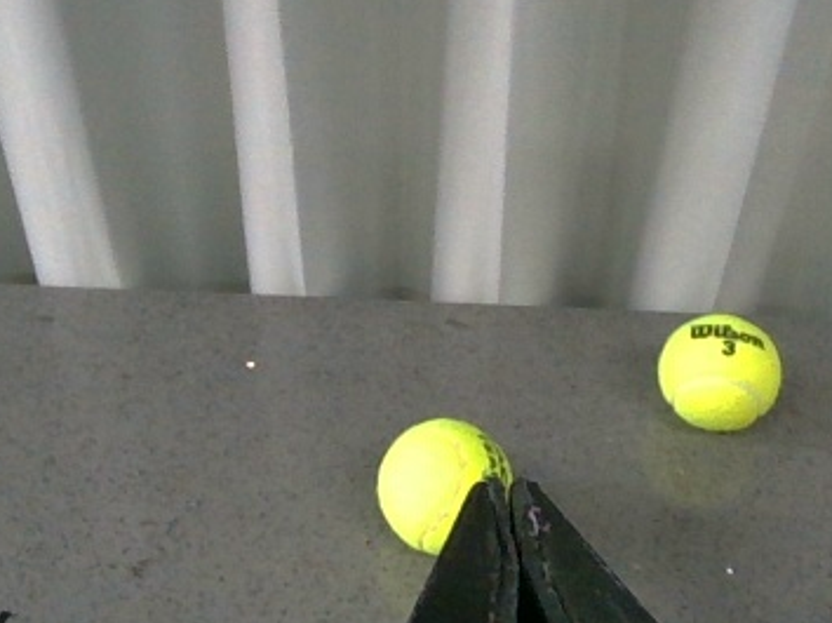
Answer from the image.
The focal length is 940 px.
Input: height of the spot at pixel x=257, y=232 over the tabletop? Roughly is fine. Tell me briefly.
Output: Its height is 53 millimetres.
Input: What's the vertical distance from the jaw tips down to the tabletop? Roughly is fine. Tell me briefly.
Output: The tips are 289 millimetres up.
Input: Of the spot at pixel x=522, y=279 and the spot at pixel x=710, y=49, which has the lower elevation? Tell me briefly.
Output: It's the spot at pixel x=522, y=279.
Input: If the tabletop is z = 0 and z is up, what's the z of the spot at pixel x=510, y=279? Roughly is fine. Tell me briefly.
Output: Its height is 27 millimetres.
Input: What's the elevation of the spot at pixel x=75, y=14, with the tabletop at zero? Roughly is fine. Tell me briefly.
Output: It's 197 millimetres up.
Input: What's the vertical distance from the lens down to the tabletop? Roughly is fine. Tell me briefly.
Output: It's 363 millimetres up.
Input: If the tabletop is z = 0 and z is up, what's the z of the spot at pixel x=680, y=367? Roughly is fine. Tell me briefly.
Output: Its height is 45 millimetres.
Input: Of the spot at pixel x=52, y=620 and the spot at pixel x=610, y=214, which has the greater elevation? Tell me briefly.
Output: It's the spot at pixel x=610, y=214.
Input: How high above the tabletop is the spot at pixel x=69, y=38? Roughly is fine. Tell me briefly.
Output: Its height is 183 millimetres.
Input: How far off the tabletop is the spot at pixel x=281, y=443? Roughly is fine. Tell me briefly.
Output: Its height is 0 millimetres.
